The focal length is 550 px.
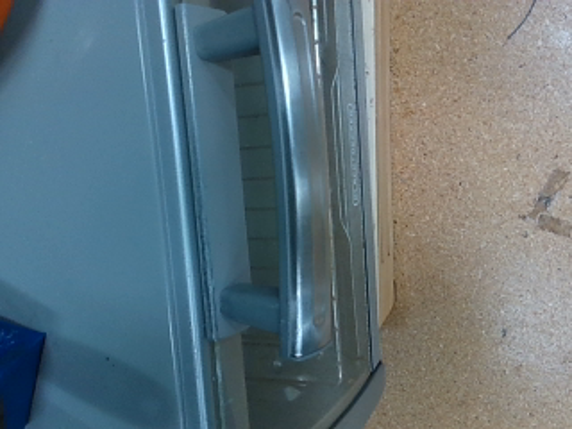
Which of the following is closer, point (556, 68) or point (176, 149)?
point (176, 149)

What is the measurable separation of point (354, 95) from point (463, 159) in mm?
113

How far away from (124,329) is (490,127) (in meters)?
0.294

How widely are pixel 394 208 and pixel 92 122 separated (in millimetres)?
267

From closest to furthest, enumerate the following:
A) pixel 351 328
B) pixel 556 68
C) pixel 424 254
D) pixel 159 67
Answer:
pixel 159 67
pixel 351 328
pixel 556 68
pixel 424 254

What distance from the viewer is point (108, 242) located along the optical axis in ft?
0.730

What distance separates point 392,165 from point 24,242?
0.274 meters

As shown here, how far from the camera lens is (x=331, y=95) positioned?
1.118ft

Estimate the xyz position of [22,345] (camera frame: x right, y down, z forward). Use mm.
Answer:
(-114, 55, 231)

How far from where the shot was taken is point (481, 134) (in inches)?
15.79

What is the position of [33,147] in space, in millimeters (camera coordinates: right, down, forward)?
(-108, -27, 228)

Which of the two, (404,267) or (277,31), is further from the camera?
(404,267)

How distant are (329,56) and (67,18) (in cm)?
16.8

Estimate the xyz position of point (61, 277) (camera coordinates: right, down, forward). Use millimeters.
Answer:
(-99, 27, 233)

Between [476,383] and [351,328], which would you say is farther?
[476,383]

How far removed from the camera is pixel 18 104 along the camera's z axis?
0.227 metres

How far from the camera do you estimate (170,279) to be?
216 millimetres

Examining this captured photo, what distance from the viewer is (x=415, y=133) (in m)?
0.416

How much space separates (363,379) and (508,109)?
0.215 meters

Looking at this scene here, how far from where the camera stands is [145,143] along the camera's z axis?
0.210 meters

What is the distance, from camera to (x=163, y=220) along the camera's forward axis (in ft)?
0.697

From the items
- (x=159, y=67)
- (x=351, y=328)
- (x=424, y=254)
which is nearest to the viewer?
(x=159, y=67)

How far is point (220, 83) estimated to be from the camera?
21.6 centimetres
